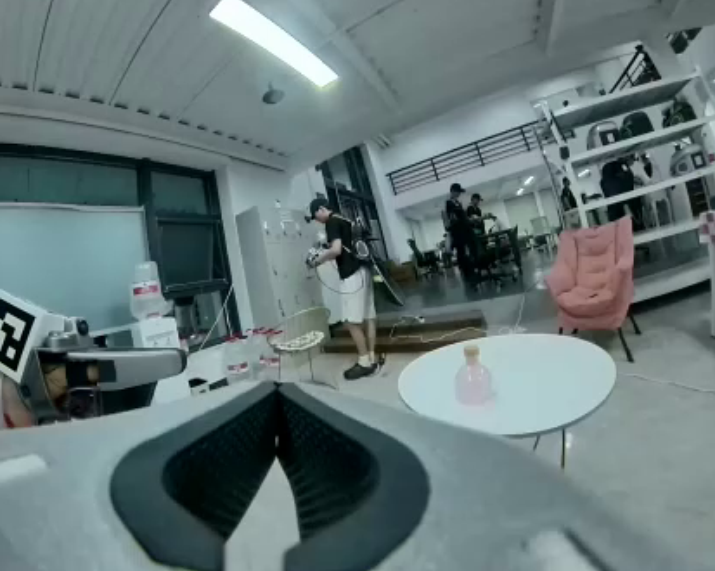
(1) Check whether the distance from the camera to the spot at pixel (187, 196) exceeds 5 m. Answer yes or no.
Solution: No.
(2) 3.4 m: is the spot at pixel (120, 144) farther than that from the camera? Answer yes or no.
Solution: No.
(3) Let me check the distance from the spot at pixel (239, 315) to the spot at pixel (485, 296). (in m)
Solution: About 2.91 m.
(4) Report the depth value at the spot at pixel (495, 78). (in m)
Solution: About 2.48 m.
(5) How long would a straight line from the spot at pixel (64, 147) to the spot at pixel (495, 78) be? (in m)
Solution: About 4.66 m.
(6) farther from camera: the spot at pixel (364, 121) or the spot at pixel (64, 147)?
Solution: The spot at pixel (364, 121).
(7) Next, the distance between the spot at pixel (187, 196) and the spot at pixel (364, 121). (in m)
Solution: About 2.46 m.
